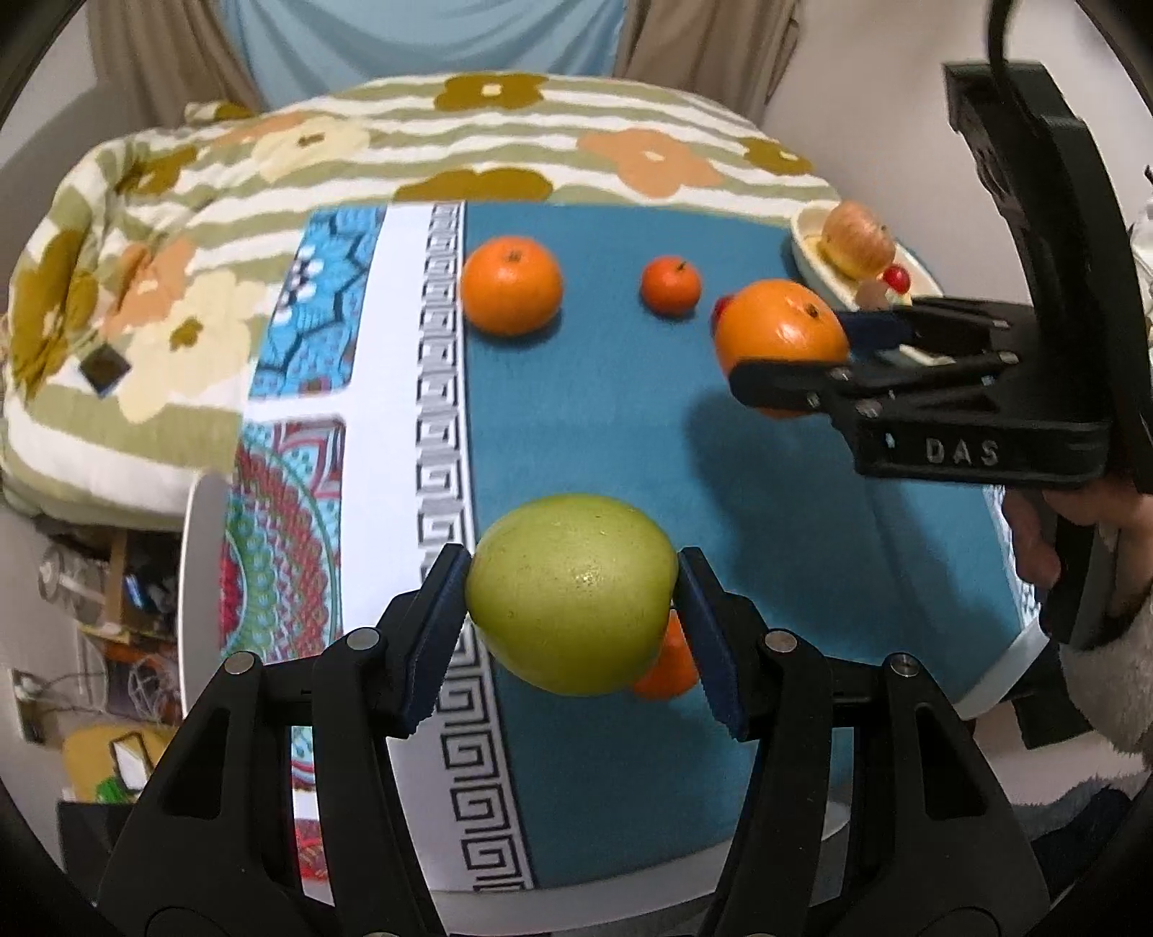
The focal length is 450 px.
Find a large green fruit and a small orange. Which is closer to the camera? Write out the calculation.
Large green fruit: pixel (570, 580), depth ≈ 9.2 cm
Small orange: pixel (510, 281), depth ≈ 21.4 cm
Depths: 9.2 < 21.4
Answer: large green fruit
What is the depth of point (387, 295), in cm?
24.9
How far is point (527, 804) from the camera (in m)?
0.136
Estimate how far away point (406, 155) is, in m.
0.664
